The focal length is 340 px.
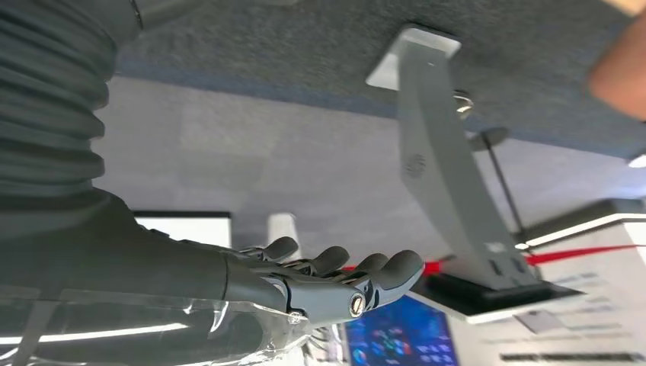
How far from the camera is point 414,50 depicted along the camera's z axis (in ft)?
4.614

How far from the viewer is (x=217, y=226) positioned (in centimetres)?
295.4

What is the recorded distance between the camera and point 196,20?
1.223m

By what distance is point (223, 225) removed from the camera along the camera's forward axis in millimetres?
2981

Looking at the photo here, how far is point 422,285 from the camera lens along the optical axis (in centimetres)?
110.9
